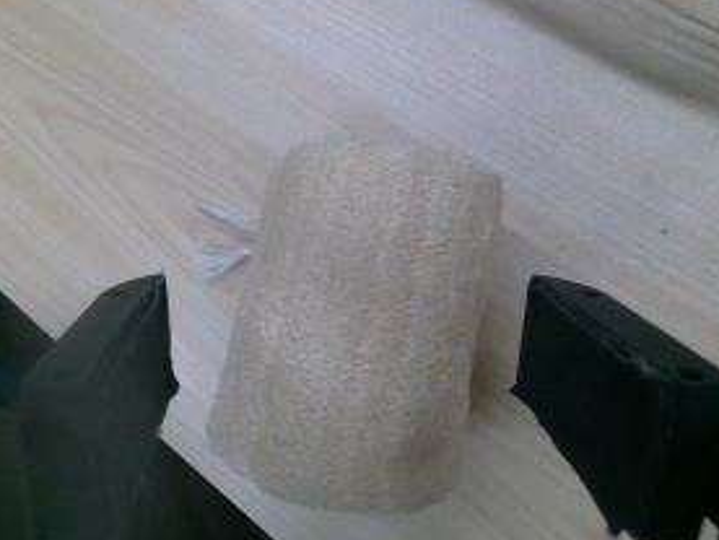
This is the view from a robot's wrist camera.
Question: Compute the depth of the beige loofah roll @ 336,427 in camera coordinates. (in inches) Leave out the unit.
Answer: 4.6

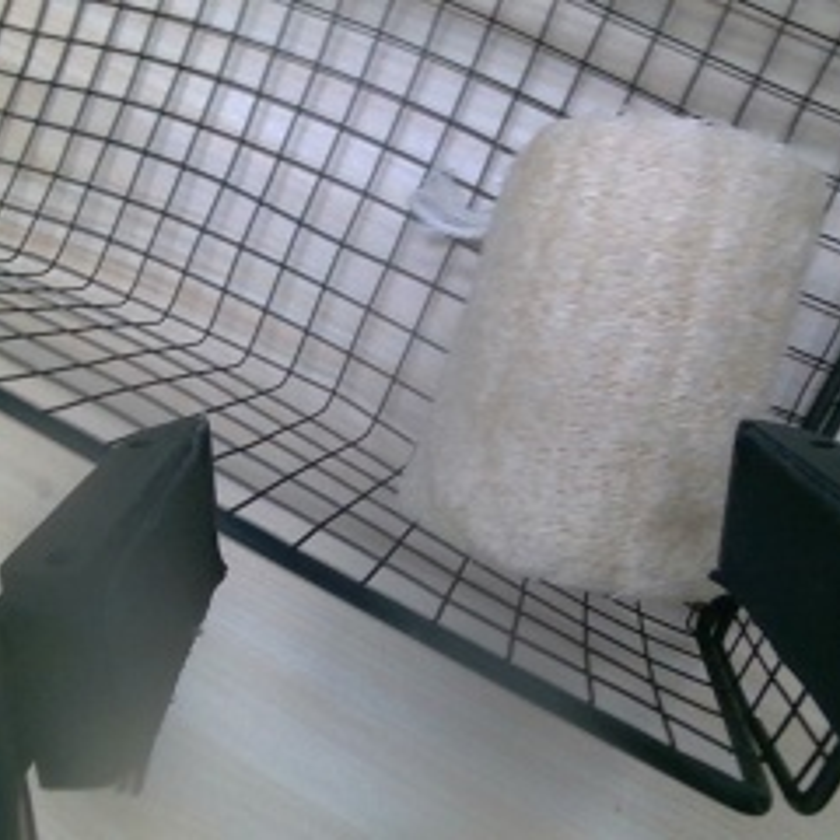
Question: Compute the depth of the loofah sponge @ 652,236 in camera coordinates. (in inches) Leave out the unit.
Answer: 4.8

